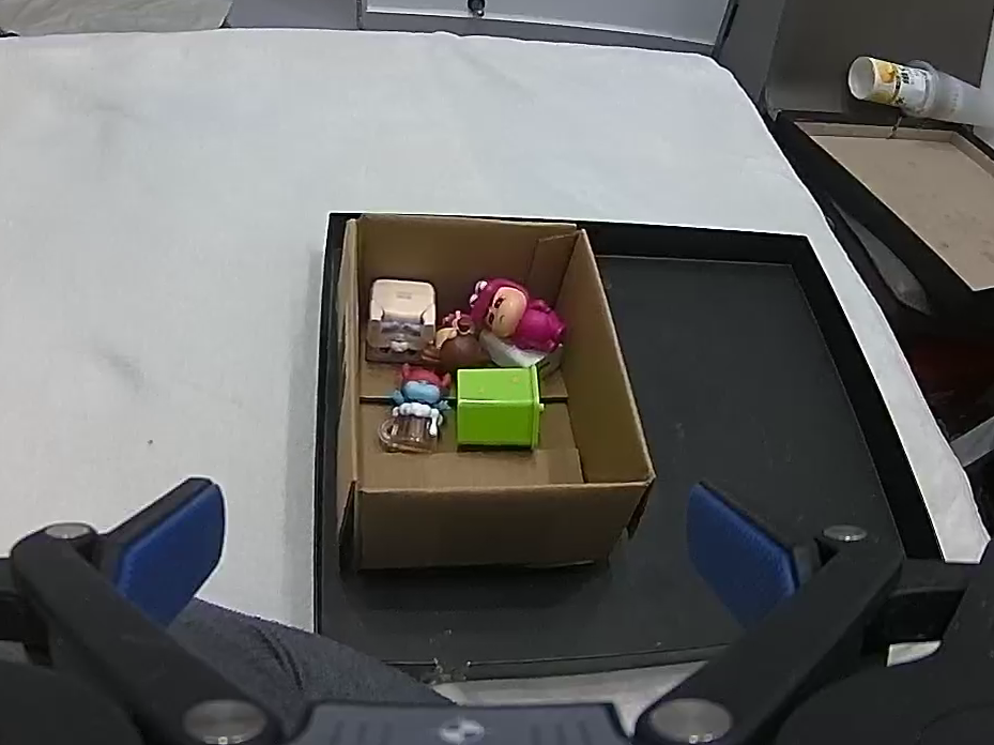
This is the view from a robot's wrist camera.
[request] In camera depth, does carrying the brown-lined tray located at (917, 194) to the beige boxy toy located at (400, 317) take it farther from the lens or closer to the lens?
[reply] closer
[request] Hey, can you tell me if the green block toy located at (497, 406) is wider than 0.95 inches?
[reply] Yes.
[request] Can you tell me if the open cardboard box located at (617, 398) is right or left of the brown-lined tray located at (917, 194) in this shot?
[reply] left
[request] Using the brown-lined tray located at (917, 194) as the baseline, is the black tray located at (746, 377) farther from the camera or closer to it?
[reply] closer
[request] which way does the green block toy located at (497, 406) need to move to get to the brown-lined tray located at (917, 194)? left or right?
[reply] right
